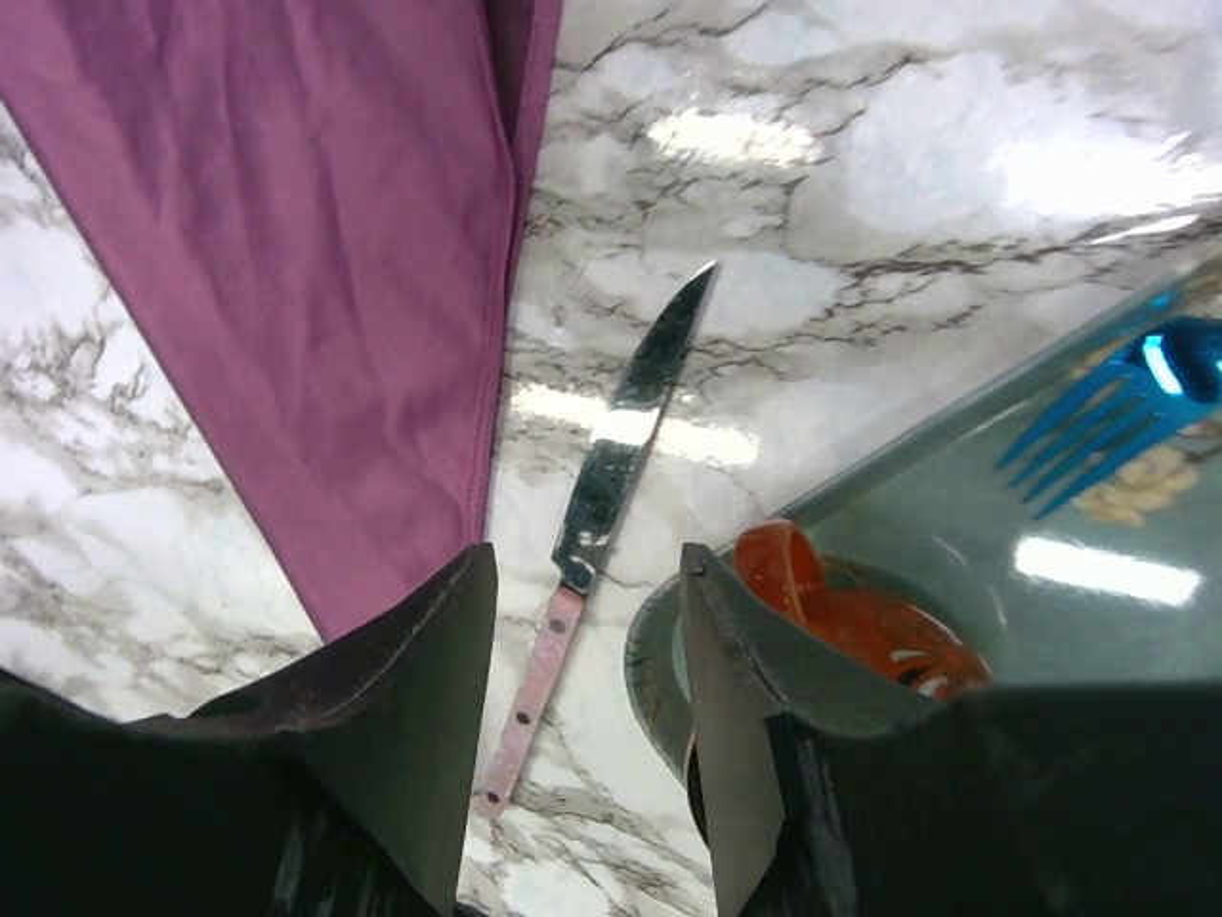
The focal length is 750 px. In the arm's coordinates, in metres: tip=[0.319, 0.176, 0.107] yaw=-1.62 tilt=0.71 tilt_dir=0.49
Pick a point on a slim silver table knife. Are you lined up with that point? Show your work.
Slim silver table knife: pixel (621, 440)
Spot straight below the gripper: (715, 452)
Offset right in the image ≈ -0.031 m
Offset up in the image ≈ 0.001 m
Image right, in the arm's axes = (cos(yaw), sin(yaw)) = (cos(-1.62), sin(-1.62)) = (-0.049, -0.999)
Image up, in the arm's axes = (-sin(yaw), cos(yaw)) = (0.999, -0.049)
Move = offset right · image right + offset up · image up = -0.031 · (-0.049, -0.999) + 0.001 · (0.999, -0.049) = (0.003, 0.031) m
Goal = tip + move = (0.319, 0.176) + (0.003, 0.031) = (0.322, 0.207) m
Distance to move = √(0.003² + 0.031²) = 0.031 m
Lined up (within 0.02 m)? 0.031 ≥ 0.02, so no
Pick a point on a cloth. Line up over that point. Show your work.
Cloth: pixel (291, 176)
Spot straight below the gripper: (715, 452)
Offset right in the image ≈ -0.153 m
Offset up in the image ≈ 0.086 m
Image right, in the arm's axes = (cos(yaw), sin(yaw)) = (cos(-1.62), sin(-1.62)) = (-0.049, -0.999)
Image up, in the arm's axes = (-sin(yaw), cos(yaw)) = (0.999, -0.049)
Move = offset right · image right + offset up · image up = -0.153 · (-0.049, -0.999) + 0.086 · (0.999, -0.049) = (0.093, 0.149) m
Goal = tip + move = (0.319, 0.176) + (0.093, 0.149) = (0.412, 0.325) m
Distance to move = √(0.093² + 0.149²) = 0.176 m
Lined up already (within 0.02 m)? 0.176 ≥ 0.02, so no
